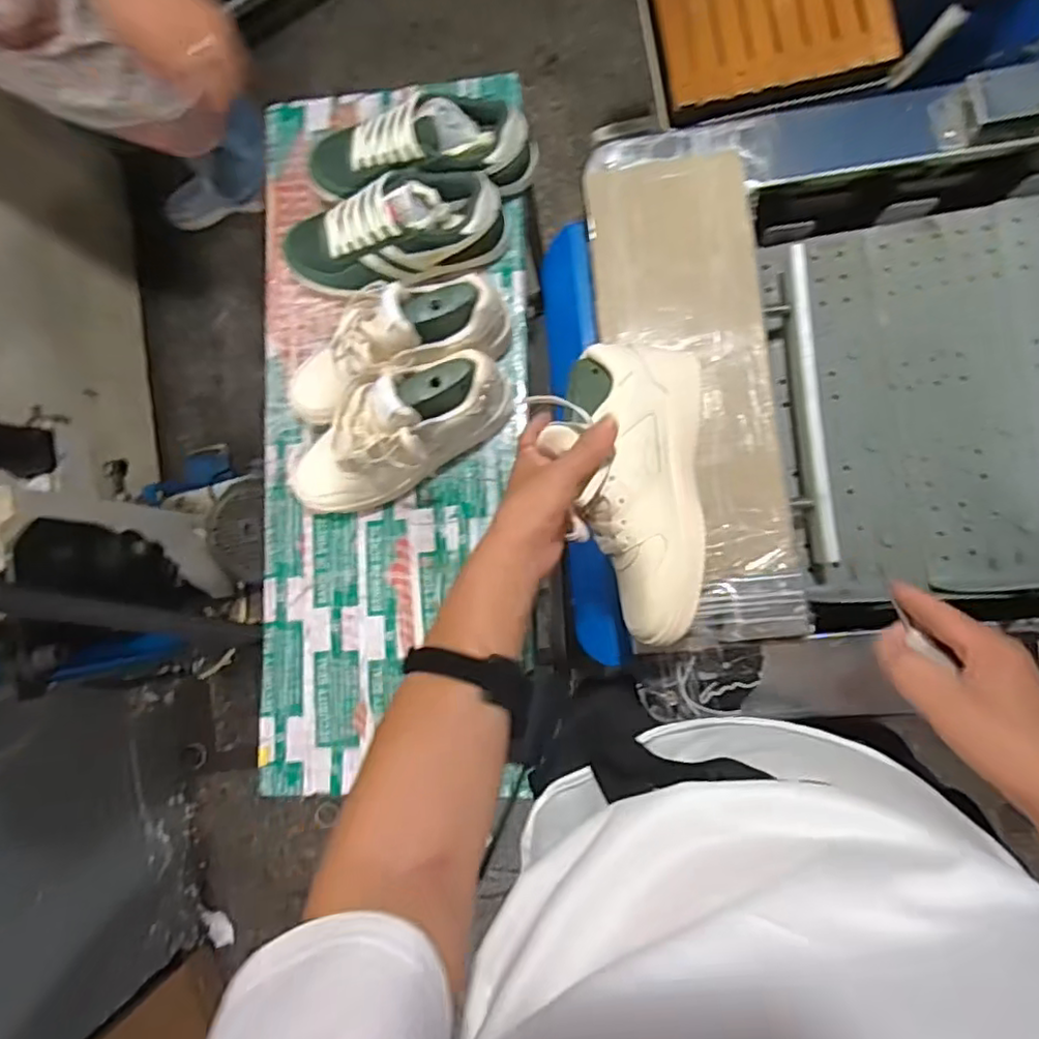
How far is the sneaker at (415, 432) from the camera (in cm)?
70.0
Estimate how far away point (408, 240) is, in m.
0.68
